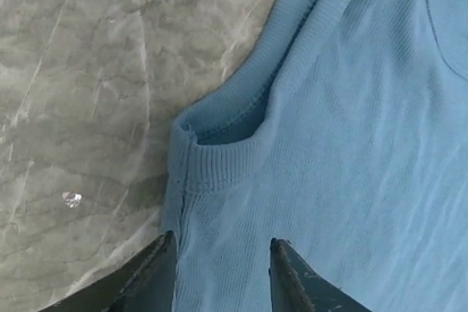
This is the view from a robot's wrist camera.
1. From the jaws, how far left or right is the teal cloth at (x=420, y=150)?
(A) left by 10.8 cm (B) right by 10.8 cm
(B)
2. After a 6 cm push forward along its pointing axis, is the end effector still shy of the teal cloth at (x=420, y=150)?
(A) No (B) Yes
(B)
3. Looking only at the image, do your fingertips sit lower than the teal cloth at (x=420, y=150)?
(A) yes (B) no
(A)
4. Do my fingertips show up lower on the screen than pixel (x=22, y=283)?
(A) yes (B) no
(B)
